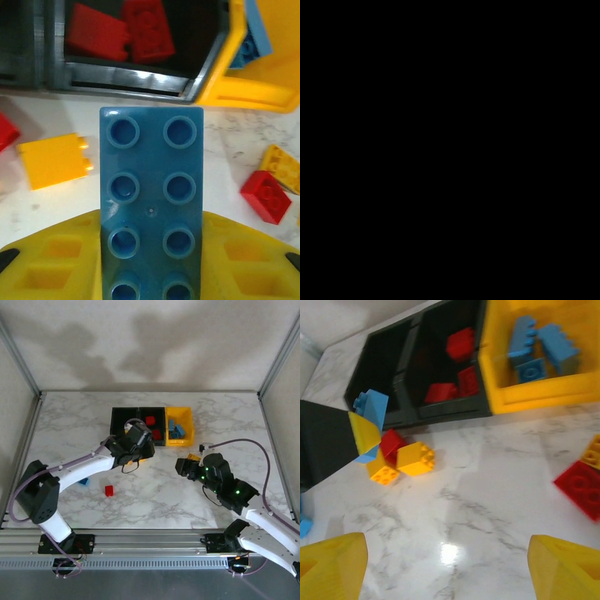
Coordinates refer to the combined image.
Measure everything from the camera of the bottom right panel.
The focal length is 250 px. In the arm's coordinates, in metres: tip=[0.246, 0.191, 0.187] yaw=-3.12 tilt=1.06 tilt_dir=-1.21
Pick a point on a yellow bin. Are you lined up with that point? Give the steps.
Yellow bin: pixel (546, 394)
Spot straight below the gripper: (547, 576)
Gap right in the picture ~ 0.041 m
Gap up in the picture ~ 0.167 m
Picture right, in the arm's axes = (cos(yaw), sin(yaw)) = (cos(-3.12), sin(-3.12)) = (-1.000, -0.022)
Picture up, in the arm's axes = (-sin(yaw), cos(yaw)) = (0.022, -1.000)
Move = gap right * picture right + gap up * picture up = 0.041 * (-1.000, -0.022) + 0.167 * (0.022, -1.000) = (-0.037, -0.168) m
Goal = tip + move = (0.246, 0.191) + (-0.037, -0.168) = (0.209, 0.023) m
Distance to move = sqrt((-0.037)**2 + (-0.168)**2) = 0.172 m
Lined up (within 0.02 m)? 0.172 >= 0.02, so no
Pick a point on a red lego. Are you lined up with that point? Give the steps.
Red lego: pixel (589, 488)
Spot straight below the gripper: (547, 576)
Gap right in the picture ~ 0.053 m
Gap up in the picture ~ 0.066 m
Picture right, in the arm's axes = (cos(yaw), sin(yaw)) = (cos(-3.12), sin(-3.12)) = (-1.000, -0.022)
Picture up, in the arm's axes = (-sin(yaw), cos(yaw)) = (0.022, -1.000)
Move = gap right * picture right + gap up * picture up = 0.053 * (-1.000, -0.022) + 0.066 * (0.022, -1.000) = (-0.052, -0.067) m
Goal = tip + move = (0.246, 0.191) + (-0.052, -0.067) = (0.194, 0.124) m
Distance to move = sqrt((-0.052)**2 + (-0.067)**2) = 0.085 m
Lined up (within 0.02 m)? 0.085 >= 0.02, so no
